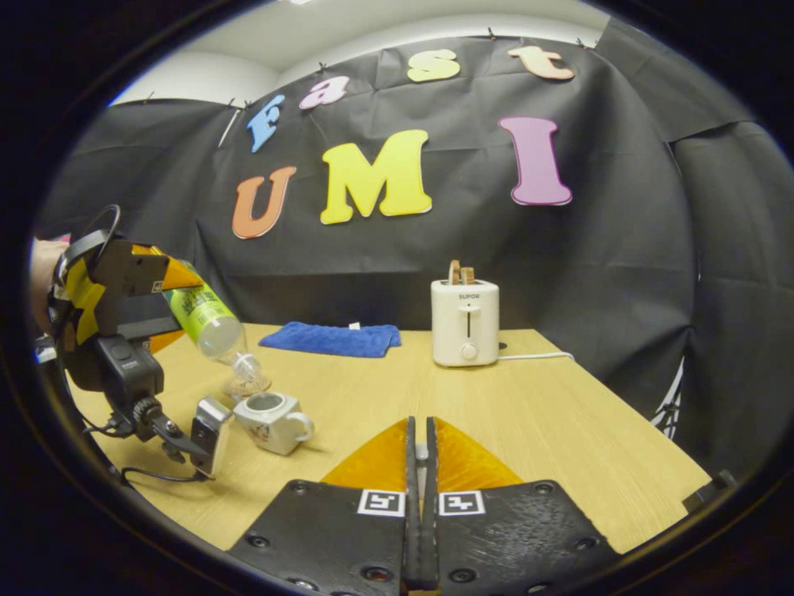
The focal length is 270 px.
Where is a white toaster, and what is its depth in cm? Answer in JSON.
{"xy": [465, 305], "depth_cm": 45.6}
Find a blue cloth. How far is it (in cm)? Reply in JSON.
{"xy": [365, 342], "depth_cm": 61.6}
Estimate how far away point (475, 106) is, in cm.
58.4
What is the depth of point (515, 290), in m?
0.671
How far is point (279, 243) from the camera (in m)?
0.795
